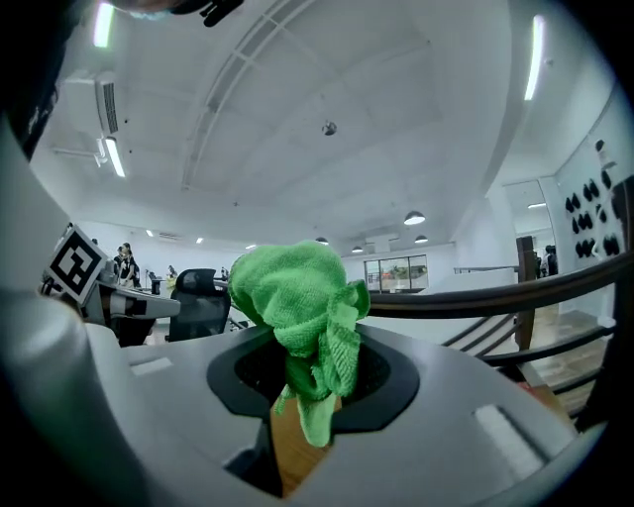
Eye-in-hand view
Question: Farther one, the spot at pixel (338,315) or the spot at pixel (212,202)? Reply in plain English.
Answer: Comparing how far the spot at pixel (338,315) and the spot at pixel (212,202) are from the camera, the farther is the spot at pixel (212,202).

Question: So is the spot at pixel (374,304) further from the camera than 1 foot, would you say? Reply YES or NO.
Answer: YES

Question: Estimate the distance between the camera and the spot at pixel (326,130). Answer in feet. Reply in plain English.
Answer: Seen from the camera, the spot at pixel (326,130) lies at a depth of 5.3 feet.

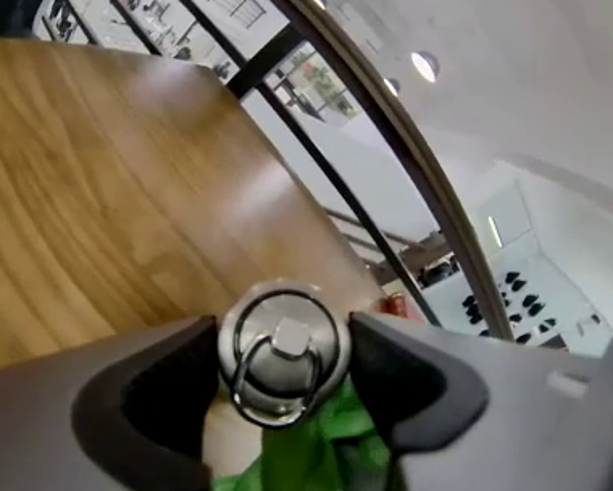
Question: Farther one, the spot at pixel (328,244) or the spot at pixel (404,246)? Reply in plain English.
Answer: Comparing how far the spot at pixel (328,244) and the spot at pixel (404,246) are from the camera, the farther is the spot at pixel (404,246).

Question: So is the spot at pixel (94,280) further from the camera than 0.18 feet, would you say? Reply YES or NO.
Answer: YES

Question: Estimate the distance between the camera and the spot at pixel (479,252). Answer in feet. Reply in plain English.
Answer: Seen from the camera, the spot at pixel (479,252) lies at a depth of 2.1 feet.

